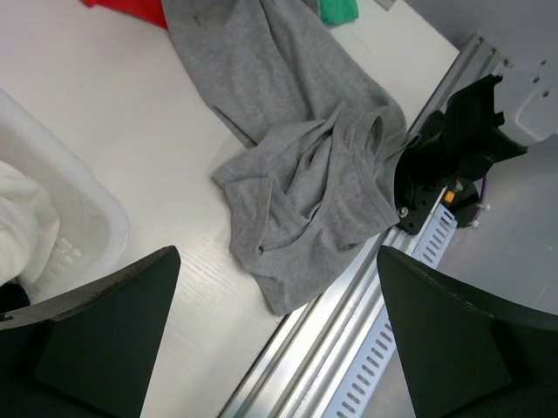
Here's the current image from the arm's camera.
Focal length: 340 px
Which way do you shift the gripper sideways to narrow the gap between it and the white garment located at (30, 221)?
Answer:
Left.
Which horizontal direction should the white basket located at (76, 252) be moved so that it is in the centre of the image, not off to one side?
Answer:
Right.
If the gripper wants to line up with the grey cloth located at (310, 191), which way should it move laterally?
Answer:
Right.
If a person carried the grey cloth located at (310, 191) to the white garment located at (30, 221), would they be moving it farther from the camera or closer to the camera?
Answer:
Closer.
